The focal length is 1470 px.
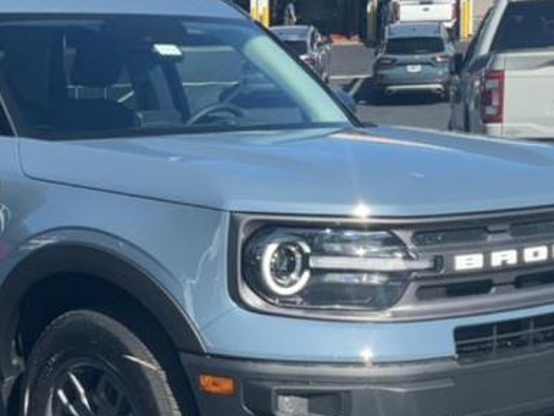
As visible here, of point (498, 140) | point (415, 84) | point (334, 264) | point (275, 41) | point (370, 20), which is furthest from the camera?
point (370, 20)

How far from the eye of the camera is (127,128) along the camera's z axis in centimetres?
549

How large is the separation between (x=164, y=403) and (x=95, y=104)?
1441mm

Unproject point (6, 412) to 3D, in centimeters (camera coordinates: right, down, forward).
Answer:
(-99, 75, 528)

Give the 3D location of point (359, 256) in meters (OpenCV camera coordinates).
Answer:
(0.24, 0.15, 4.40)

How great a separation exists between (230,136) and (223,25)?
3.61 ft

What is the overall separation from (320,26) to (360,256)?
48.3 metres

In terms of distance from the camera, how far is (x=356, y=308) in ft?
14.5

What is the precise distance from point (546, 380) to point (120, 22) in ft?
7.90

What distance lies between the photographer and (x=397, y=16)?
146ft

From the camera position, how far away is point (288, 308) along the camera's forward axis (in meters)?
4.41

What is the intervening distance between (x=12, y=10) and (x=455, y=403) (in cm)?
248

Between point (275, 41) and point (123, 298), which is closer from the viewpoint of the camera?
point (123, 298)

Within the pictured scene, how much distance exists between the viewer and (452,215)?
456 cm

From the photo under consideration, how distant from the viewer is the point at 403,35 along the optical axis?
29.5 meters

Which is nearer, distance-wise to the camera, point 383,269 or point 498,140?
point 383,269

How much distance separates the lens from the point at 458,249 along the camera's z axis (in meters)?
4.55

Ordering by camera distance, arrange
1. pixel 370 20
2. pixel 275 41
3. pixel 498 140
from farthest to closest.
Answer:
pixel 370 20 > pixel 275 41 > pixel 498 140

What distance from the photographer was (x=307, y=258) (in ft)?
14.5

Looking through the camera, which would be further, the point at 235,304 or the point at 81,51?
the point at 81,51

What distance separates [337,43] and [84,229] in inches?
1823

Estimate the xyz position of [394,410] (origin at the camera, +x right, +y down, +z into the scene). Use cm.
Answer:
(35, 60, 433)

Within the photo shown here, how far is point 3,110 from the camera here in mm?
5334
